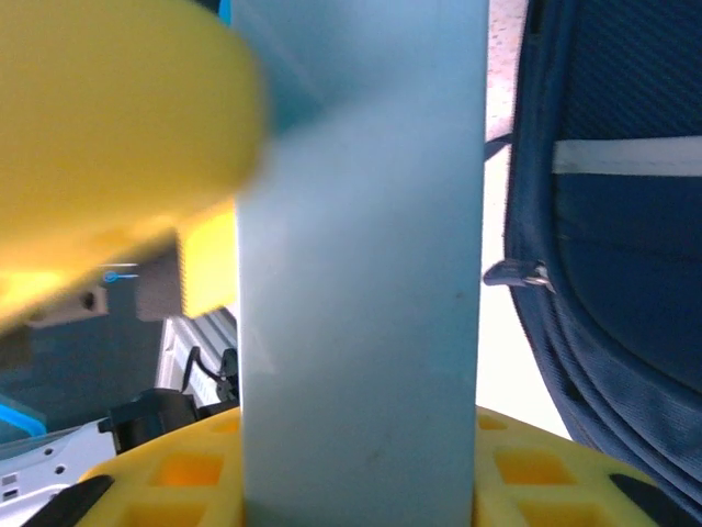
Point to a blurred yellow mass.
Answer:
(111,110)

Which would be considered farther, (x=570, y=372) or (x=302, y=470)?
(x=570, y=372)

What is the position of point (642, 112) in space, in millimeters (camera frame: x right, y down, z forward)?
(72, -39, 106)

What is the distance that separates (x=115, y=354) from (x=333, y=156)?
739mm

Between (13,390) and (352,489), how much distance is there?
0.722 meters

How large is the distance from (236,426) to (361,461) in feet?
0.102

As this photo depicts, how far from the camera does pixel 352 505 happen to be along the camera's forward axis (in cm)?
6.1

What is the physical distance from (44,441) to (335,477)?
1.240 ft

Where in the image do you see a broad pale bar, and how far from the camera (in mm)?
(362, 286), 58 mm

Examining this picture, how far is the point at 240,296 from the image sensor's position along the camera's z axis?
0.192 ft

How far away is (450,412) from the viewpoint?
0.193 feet

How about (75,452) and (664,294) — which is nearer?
(664,294)

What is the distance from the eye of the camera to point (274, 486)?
0.061m

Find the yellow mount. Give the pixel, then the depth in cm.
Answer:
[263,467], 6.1 cm

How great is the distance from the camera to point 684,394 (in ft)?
0.323

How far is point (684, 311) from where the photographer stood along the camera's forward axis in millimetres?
96

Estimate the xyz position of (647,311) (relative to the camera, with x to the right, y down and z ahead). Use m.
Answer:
(0.071, 0.010, 0.102)

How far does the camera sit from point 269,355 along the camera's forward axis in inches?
2.32

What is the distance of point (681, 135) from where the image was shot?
99mm
